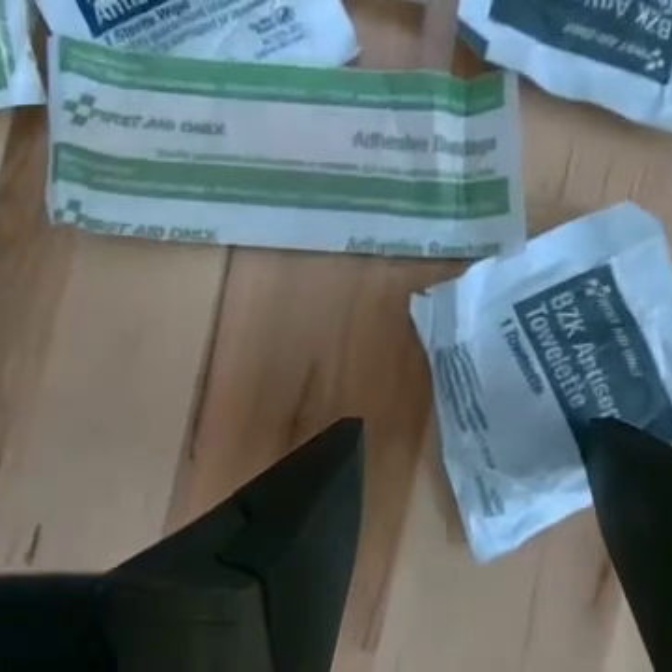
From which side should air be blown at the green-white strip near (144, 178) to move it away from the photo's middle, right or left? right
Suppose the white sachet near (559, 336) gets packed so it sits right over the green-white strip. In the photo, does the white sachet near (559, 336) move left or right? left
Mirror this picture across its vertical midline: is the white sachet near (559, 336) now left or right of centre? left
